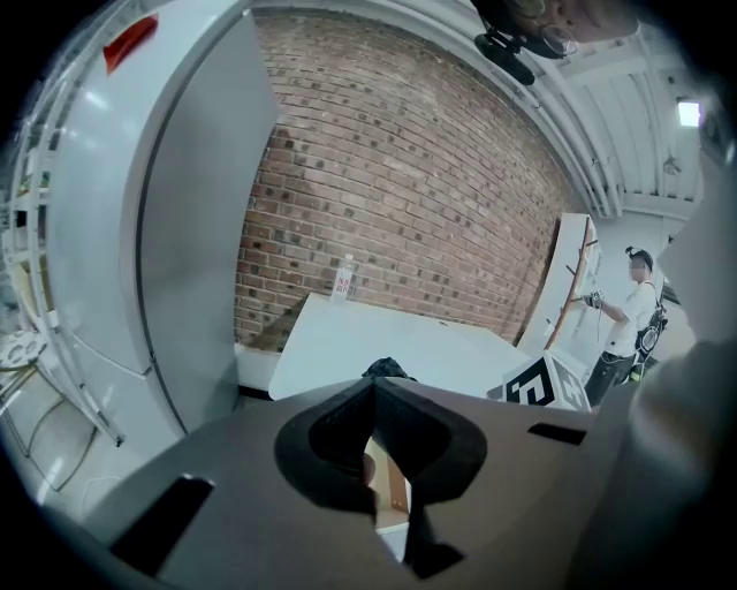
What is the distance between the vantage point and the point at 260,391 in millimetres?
854

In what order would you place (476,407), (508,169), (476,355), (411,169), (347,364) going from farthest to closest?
(508,169), (411,169), (476,355), (347,364), (476,407)

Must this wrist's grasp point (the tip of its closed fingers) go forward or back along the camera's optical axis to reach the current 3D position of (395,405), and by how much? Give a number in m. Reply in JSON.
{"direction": "back", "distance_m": 0.033}

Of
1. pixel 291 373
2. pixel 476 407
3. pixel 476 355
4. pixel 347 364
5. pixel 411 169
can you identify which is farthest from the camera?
pixel 411 169

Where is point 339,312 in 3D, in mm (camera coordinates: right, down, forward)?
(-121, 68, 678)

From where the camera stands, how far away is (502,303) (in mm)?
1122

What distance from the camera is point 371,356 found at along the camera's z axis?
46.3cm

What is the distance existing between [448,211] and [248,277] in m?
1.04

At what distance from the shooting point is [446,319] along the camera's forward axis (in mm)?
1028

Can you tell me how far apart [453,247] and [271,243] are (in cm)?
91.0

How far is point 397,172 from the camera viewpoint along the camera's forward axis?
27.67 inches

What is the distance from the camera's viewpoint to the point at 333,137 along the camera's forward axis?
1.954 ft

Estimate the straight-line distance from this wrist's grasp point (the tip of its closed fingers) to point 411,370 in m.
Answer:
0.39

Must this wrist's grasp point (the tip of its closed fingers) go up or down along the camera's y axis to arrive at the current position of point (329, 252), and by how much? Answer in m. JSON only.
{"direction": "up", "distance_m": 0.245}

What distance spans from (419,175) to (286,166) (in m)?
0.61

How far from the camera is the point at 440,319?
0.99m

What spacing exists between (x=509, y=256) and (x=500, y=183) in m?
0.49

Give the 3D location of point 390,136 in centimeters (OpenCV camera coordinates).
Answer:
(9.8, -73.9, 63.9)

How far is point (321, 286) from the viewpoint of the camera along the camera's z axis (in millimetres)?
797

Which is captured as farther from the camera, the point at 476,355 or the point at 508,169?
the point at 508,169

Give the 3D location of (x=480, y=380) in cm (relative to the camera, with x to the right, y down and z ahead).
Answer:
(36.2, 27.9, 48.0)

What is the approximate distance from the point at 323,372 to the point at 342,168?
77.6cm

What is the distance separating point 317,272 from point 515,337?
1742 millimetres

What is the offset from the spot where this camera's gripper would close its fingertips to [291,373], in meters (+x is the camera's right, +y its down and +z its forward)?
(-0.162, 0.102, 0.202)

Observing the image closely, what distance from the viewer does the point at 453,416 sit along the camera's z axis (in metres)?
0.06

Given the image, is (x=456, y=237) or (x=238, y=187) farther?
(x=456, y=237)

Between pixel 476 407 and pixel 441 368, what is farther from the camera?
pixel 441 368
